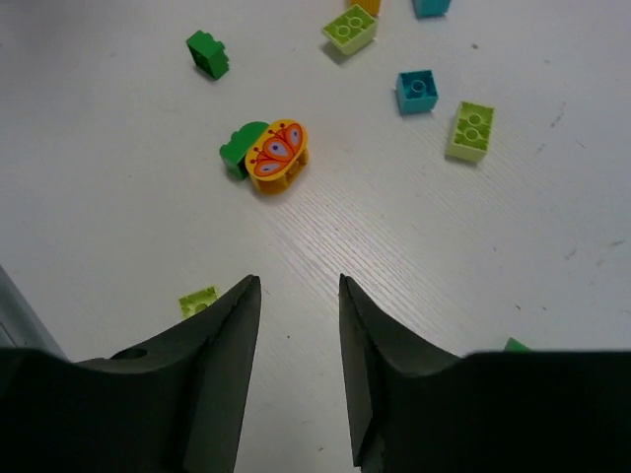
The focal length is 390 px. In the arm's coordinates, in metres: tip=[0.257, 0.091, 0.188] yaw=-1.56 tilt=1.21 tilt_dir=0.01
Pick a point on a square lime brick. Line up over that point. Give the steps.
Square lime brick: pixel (193, 303)
Spot straight below the gripper: (306, 331)
Error right in the image: about -0.089 m
Error up in the image: about 0.019 m
Image right, in the arm's axes = (cos(yaw), sin(yaw)) = (cos(-1.56), sin(-1.56)) = (0.011, -1.000)
Image up, in the arm's axes = (-sin(yaw), cos(yaw)) = (1.000, 0.011)
Move = error right * image right + error up * image up = -0.089 * (0.011, -1.000) + 0.019 * (1.000, 0.011) = (0.018, 0.089) m
Target = tip + move = (0.257, 0.091) + (0.018, 0.089) = (0.275, 0.180) m
Distance to move = sqrt(0.018^2 + 0.089^2) = 0.091 m
Lined up already (within 0.02 m)? 0.091 >= 0.02, so no
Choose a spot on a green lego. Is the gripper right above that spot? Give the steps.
Green lego: pixel (469, 140)
Spot straight below the gripper: (306, 331)
Error right in the image: about 0.144 m
Error up in the image: about 0.164 m
Image right, in the arm's axes = (cos(yaw), sin(yaw)) = (cos(-1.56), sin(-1.56)) = (0.011, -1.000)
Image up, in the arm's axes = (-sin(yaw), cos(yaw)) = (1.000, 0.011)
Move = error right * image right + error up * image up = 0.144 * (0.011, -1.000) + 0.164 * (1.000, 0.011) = (0.166, -0.142) m
Target = tip + move = (0.257, 0.091) + (0.166, -0.142) = (0.423, -0.051) m
Distance to move = sqrt(0.166^2 + (-0.142)^2) = 0.218 m
Lined up (within 0.02 m)? 0.218 >= 0.02, so no
